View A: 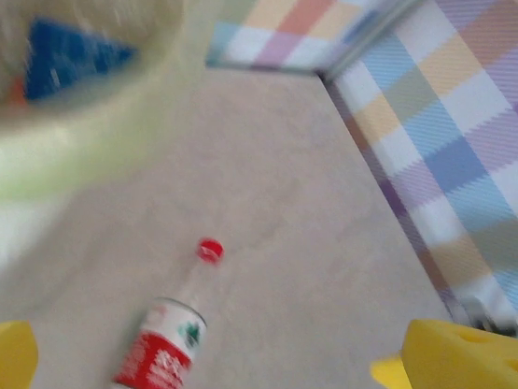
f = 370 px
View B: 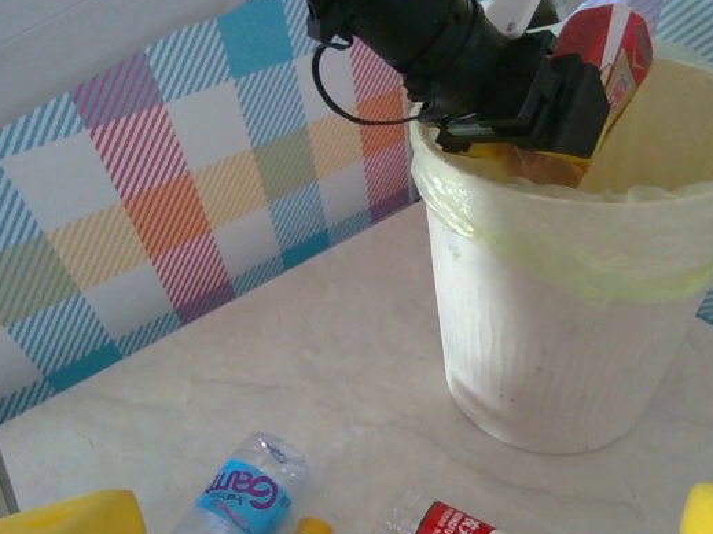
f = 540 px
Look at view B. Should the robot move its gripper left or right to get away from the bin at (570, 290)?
Left

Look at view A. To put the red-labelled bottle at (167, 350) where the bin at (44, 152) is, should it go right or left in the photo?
Left

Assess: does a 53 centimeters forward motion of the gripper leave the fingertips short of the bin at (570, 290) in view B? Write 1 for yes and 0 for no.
0

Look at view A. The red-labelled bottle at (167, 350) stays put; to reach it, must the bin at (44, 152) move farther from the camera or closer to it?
Farther

